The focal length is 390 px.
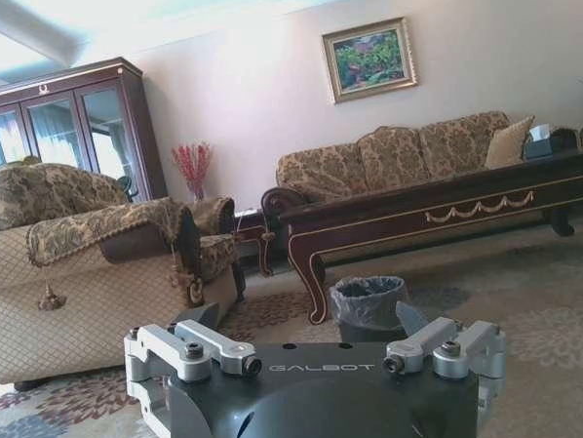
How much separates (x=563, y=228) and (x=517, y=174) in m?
1.01

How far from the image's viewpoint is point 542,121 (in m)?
3.44

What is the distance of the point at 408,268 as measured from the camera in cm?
233.4

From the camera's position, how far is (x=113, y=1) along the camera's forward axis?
326.3 cm

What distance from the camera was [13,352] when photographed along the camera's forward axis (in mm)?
1551

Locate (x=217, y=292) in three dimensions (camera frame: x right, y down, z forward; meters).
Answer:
(-0.366, 0.365, 1.909)

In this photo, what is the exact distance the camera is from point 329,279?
2454 mm

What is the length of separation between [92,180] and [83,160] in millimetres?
1539

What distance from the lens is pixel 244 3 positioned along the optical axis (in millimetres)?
3645

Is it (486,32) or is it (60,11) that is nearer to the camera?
(60,11)

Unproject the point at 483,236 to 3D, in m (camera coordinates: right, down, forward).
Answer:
(1.396, 0.128, 2.792)

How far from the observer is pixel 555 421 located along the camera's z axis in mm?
798

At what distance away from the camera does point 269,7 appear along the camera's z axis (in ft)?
11.94

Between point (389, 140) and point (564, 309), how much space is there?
231.6 centimetres

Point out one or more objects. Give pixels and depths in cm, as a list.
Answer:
- trash bin [369,305]: 105.6 cm
- table [434,202]: 163.4 cm

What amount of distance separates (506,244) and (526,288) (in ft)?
3.00

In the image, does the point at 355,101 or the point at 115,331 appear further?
the point at 355,101

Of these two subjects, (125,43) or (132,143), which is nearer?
(132,143)
